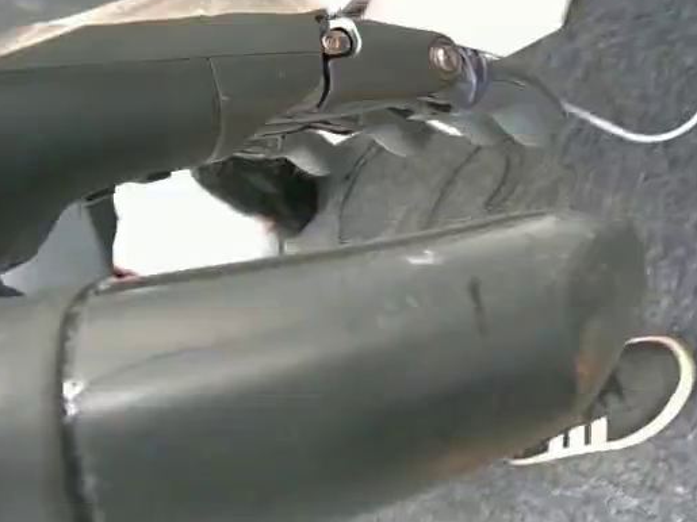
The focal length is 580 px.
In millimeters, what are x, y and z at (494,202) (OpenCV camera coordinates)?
(215, -86, 834)

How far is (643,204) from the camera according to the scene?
2.091 ft

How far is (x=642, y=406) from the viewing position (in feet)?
1.755

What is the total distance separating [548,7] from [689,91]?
324 mm

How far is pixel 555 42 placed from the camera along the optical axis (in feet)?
2.776

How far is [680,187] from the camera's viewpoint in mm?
608

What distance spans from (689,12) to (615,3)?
0.416ft

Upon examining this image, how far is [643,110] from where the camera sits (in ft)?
2.233

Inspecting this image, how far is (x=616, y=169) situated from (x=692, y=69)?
0.142m

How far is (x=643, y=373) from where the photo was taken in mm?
540

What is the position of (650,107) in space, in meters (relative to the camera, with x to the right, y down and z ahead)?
(0.369, -0.188, 0.675)

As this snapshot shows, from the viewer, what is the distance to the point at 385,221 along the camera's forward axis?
1036 mm

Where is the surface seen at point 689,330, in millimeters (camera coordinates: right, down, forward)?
(342, 70, 548)

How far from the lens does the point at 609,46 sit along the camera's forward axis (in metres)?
0.758

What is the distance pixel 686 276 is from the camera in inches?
22.36

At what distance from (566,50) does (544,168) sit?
193 mm
